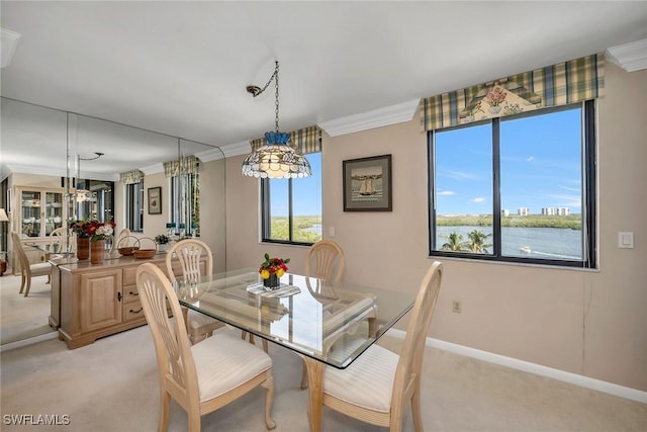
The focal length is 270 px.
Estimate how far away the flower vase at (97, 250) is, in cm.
289.8
